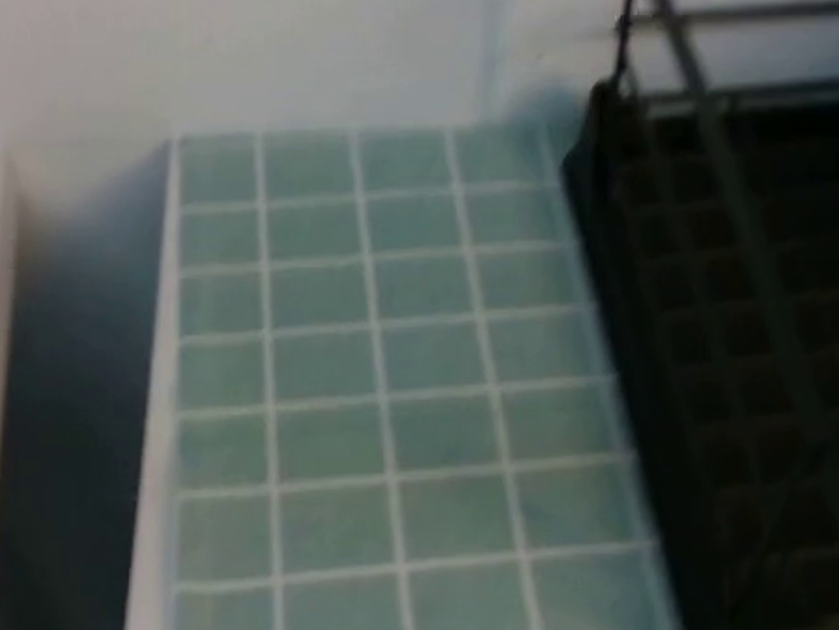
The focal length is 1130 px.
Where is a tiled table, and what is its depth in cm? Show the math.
Position in the image: (363, 440)
Edge pixels: (172, 497), (641, 497)
Apparent size = 641 - 172 = 469 px
Physical size ≈ 20.4 cm
Distance = focal length · physical size / apparent size = 1130 · 20.4 / 469 = 49.2 cm
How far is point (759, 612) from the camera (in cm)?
42.8
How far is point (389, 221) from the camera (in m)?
0.60
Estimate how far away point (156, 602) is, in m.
0.46
